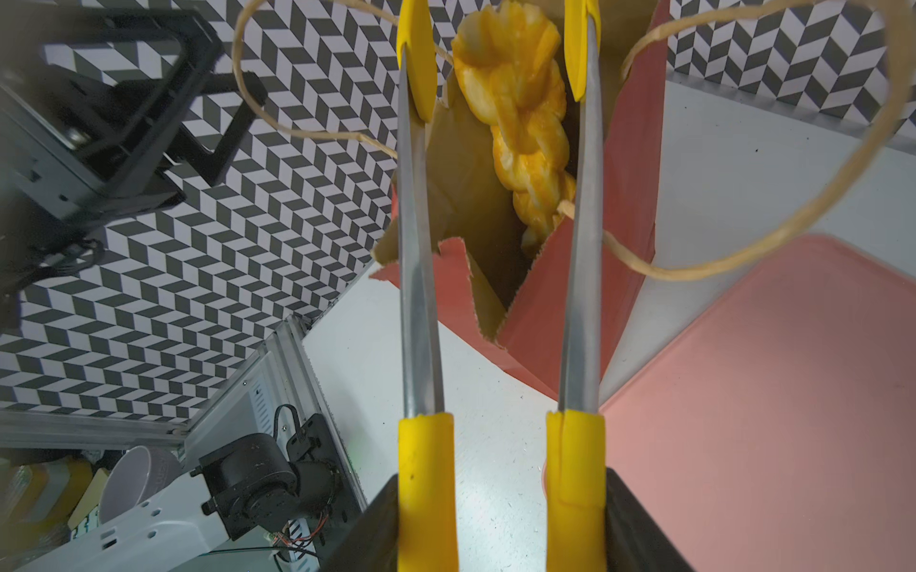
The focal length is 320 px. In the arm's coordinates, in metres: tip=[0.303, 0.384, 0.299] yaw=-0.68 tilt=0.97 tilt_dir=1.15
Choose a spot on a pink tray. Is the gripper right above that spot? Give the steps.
Pink tray: pixel (761, 427)
Spot straight below the gripper: (492, 481)
Error right in the picture ≈ 0.164 m
Error up in the picture ≈ 0.034 m
Picture right, in the arm's axes = (cos(yaw), sin(yaw)) = (cos(-0.68), sin(-0.68)) = (0.778, -0.629)
Picture up, in the arm's axes = (-sin(yaw), cos(yaw)) = (0.629, 0.778)
Move = error right * picture right + error up * picture up = 0.164 * (0.778, -0.629) + 0.034 * (0.629, 0.778) = (0.149, -0.077) m
New position = tip + move = (0.303, 0.384) + (0.149, -0.077) = (0.452, 0.307) m
Distance to move = sqrt(0.149^2 + (-0.077)^2) = 0.168 m
Lined up (within 0.02 m)? 0.168 >= 0.02, so no
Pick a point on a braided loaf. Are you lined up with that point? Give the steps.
Braided loaf: pixel (507, 42)
Spot straight below the gripper: (492, 481)
Error right in the picture ≈ 0.013 m
Error up in the picture ≈ 0.203 m
Picture right, in the arm's axes = (cos(yaw), sin(yaw)) = (cos(-0.68), sin(-0.68)) = (0.778, -0.629)
Picture up, in the arm's axes = (-sin(yaw), cos(yaw)) = (0.629, 0.778)
Move = error right * picture right + error up * picture up = 0.013 * (0.778, -0.629) + 0.203 * (0.629, 0.778) = (0.138, 0.150) m
New position = tip + move = (0.303, 0.384) + (0.138, 0.150) = (0.441, 0.534) m
Distance to move = sqrt(0.138^2 + 0.150^2) = 0.204 m
Lined up (within 0.02 m)? 0.204 >= 0.02, so no
